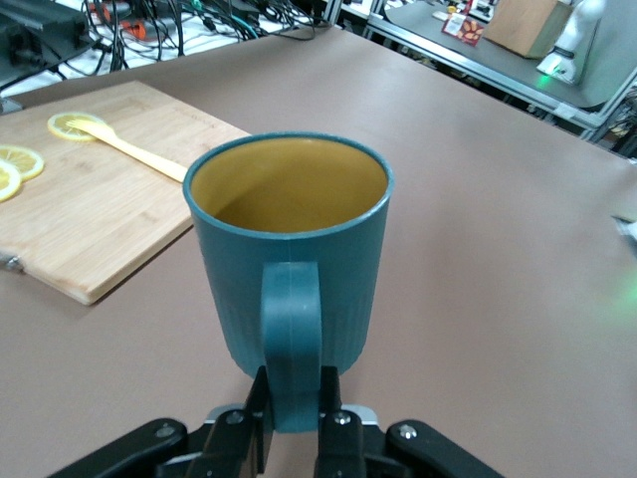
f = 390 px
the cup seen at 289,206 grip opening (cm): 7
